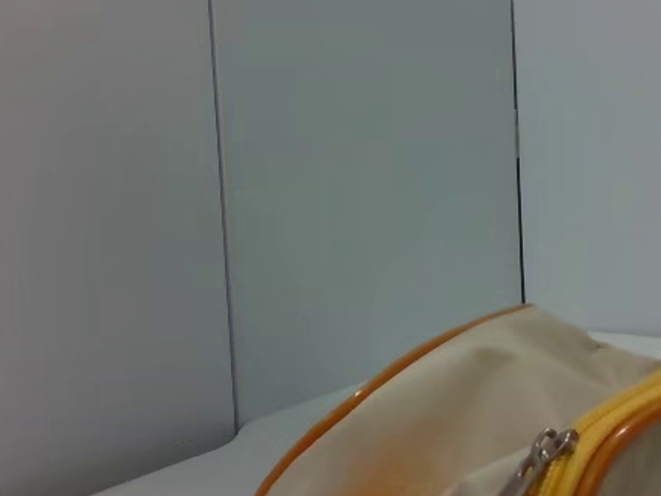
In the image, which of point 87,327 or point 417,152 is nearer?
point 87,327

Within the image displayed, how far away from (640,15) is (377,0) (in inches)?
10.14

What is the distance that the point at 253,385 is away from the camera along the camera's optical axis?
630 mm

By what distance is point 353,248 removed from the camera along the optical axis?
0.71 meters

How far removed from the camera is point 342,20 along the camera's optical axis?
688 millimetres

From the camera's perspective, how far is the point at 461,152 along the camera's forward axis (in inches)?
32.77

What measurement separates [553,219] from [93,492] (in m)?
0.54

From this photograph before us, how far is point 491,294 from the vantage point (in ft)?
2.92

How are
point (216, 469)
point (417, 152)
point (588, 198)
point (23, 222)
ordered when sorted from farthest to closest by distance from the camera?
point (588, 198) > point (417, 152) > point (216, 469) > point (23, 222)

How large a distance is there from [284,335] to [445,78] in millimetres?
289

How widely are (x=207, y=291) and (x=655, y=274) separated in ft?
1.50

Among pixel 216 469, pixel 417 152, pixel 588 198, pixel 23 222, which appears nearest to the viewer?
pixel 23 222

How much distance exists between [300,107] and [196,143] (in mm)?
107

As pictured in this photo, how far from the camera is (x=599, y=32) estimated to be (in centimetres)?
84.9

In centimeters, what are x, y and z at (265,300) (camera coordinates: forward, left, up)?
(63.6, 4.5, -3.6)

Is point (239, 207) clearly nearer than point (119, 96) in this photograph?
No

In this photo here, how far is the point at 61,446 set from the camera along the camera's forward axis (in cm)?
50.9

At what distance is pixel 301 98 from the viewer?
65.5 centimetres

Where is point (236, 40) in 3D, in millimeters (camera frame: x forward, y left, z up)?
(599, 61, 136)

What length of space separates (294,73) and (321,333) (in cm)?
19.2

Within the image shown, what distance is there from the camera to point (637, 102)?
0.84 metres

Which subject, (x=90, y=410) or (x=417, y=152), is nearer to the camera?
(x=90, y=410)

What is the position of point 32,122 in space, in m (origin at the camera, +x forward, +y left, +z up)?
(0.480, 0.157, 0.066)
